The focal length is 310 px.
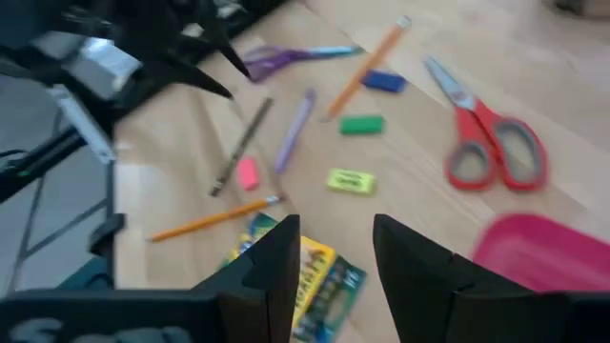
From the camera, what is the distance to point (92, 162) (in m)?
2.316

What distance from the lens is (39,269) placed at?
1859mm

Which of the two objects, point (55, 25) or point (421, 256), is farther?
point (55, 25)

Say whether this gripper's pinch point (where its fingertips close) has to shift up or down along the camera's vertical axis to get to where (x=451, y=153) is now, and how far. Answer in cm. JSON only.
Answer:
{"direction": "up", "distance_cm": 3.6}

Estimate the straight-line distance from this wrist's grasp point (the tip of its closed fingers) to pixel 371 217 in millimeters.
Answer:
179

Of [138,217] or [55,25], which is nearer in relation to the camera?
[55,25]

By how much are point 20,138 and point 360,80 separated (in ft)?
12.192

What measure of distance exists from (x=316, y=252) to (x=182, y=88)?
0.445 metres

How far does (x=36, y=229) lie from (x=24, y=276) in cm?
37.4

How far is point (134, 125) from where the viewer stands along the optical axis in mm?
557

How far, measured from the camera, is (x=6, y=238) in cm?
220.6

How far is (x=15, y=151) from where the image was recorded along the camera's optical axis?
23.80 inches

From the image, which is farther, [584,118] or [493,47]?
[493,47]

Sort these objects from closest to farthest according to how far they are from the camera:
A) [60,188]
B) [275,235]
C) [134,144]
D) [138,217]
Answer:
[275,235] → [138,217] → [134,144] → [60,188]

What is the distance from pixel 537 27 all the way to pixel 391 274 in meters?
0.366

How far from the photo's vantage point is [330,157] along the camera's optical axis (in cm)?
33.7

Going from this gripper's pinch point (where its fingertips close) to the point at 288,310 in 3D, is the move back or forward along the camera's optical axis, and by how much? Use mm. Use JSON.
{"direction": "back", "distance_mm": 27}

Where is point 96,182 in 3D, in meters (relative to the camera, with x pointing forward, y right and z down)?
(2.142, -1.468, 0.069)

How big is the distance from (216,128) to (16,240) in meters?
2.596

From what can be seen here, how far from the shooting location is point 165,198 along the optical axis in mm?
411

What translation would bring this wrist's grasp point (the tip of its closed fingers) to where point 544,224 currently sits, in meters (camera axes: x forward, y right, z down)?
(0.078, 0.135, 0.013)

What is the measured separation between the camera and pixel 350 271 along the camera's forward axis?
258 mm

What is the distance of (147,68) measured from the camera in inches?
11.89

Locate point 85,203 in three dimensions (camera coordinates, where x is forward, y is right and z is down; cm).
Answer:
(205.9, -148.9, 20.8)

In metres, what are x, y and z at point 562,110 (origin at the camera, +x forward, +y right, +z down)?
(0.263, 0.220, -0.054)

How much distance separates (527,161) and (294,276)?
0.250 metres

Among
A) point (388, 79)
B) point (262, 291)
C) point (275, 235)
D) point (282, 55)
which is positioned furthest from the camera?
point (282, 55)
